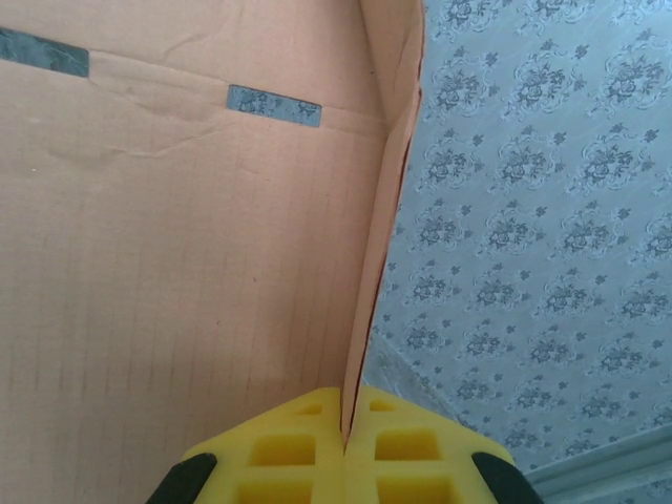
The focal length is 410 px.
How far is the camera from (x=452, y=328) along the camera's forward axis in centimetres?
59.4

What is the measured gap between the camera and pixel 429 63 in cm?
46.5

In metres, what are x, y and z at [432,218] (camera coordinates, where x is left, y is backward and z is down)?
(-0.124, -0.538, -0.044)

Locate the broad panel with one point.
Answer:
(179,273)

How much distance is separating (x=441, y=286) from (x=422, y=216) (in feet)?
0.34

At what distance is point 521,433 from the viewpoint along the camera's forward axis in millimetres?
634

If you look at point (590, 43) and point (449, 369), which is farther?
point (449, 369)

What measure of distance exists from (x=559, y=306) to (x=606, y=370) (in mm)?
118

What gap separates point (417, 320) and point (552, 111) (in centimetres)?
32.4

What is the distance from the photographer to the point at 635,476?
56.6 centimetres

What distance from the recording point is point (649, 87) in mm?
417

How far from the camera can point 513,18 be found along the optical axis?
0.43m

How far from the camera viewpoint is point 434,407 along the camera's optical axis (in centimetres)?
58.9

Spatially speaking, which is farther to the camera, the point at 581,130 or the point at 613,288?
the point at 613,288

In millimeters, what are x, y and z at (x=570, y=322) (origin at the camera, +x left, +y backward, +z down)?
(-310, -540, 94)

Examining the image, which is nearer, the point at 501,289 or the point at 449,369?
the point at 501,289

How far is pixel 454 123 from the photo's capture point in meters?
0.48
